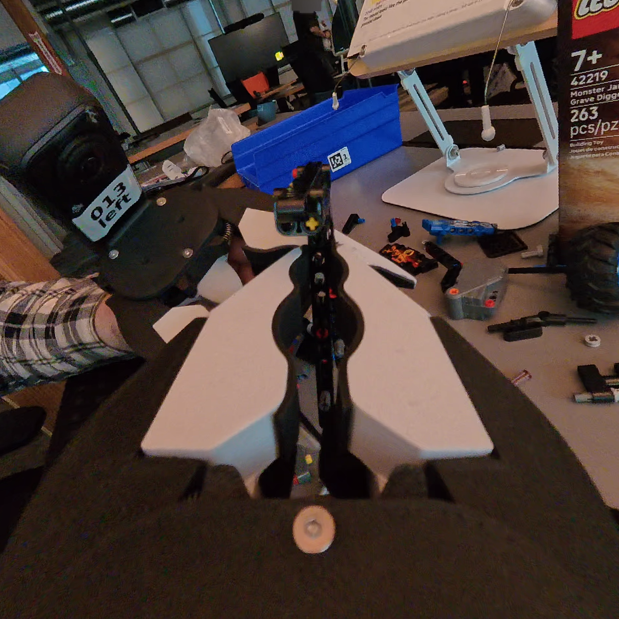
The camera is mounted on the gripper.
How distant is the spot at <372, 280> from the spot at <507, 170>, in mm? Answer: 384
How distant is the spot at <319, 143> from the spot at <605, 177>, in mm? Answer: 449
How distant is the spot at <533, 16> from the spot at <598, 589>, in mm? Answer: 334
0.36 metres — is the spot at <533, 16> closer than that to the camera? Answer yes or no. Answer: Yes.
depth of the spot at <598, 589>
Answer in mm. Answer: 50
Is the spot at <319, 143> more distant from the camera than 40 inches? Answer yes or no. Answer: No.
